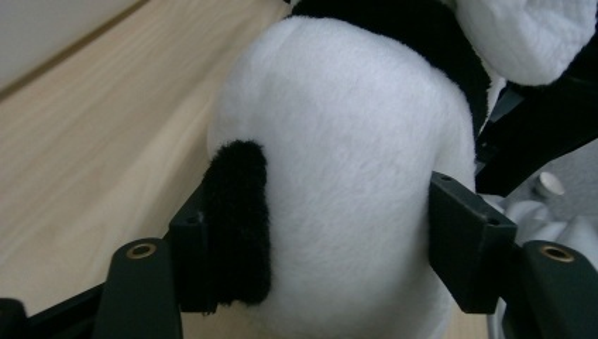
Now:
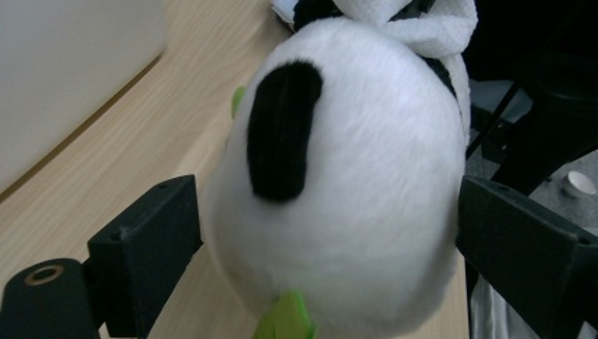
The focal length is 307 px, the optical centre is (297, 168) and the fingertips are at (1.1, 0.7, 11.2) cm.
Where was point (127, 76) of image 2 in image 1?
[117, 6]
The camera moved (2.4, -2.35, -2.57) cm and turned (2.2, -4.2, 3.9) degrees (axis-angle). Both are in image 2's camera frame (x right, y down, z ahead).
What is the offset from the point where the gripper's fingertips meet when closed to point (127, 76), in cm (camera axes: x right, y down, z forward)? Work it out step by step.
Match in image 1: (117, 6)
Lens distortion: small
Corrected for the turn = (117, 6) rotated by (-2.2, 4.2, -3.9) degrees = (139, 38)
Shift in y = 38 − 76 = -38 px
Pixels from centre = 38 − 168 = -130 px
Depth = (focal length × move down − pixels from centre × move ahead) ÷ shift = (307 × (-2.35) − (-130) × (-2.57)) ÷ (-38) = (-721.45 − 334.1) ÷ (-38) = -1055.55 ÷ (-38) = 27.8 cm
Right of the camera ≈ -15.5 cm
Down from the camera ≈ -8.5 cm
From the fingertips = (right, down, depth) − fingertips = (-15.5, -8.5, 27.8) − (1.1, 0.7, 11.2) = (-16.6, -9.2, 16.6) cm
Between the fingers? no
